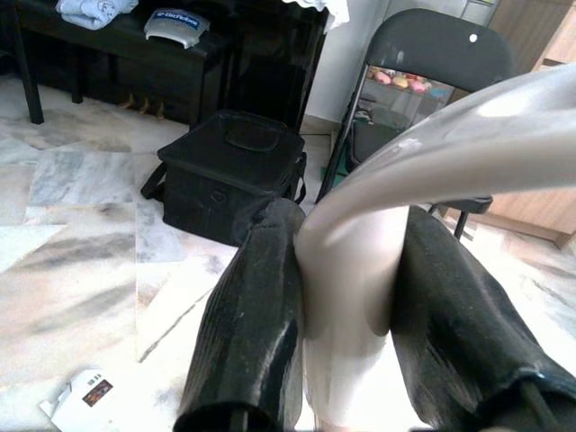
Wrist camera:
Operator: If I'm looking through this camera, how far away is the spot at x=376, y=325? [metres] Roughly is fine.
Robot: 0.07 m
Operator: Estimate the distance between the camera and the spot at x=140, y=180. [metres] Roughly is fine.
Robot: 1.20 m
Operator: What distance is the spot at x=61, y=342 from the camera at? [metres] Roughly is fine.
Robot: 0.75 m
Operator: I'd like the distance from the camera to the spot at x=512, y=139. [metres] Roughly is fine.
Robot: 0.06 m
Operator: I'm wondering how far the spot at x=512, y=139 is from the spot at x=376, y=325. [metres] Roughly is fine.
Robot: 0.04 m
Operator: Distance, the spot at x=61, y=342 to the spot at x=548, y=127? [metres] Roughly is fine.
Robot: 0.91 m
